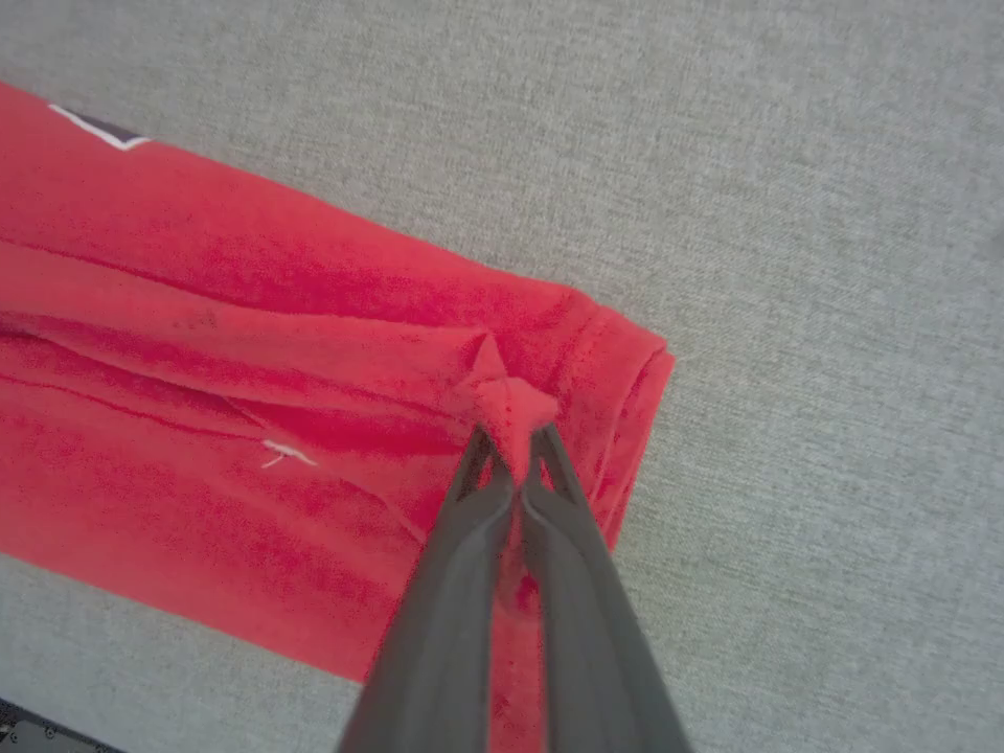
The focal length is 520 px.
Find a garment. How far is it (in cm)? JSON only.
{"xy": [139, 313], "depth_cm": 12.4}
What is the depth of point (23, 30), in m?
0.149
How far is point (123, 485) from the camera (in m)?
0.142
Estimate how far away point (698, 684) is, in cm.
13.5
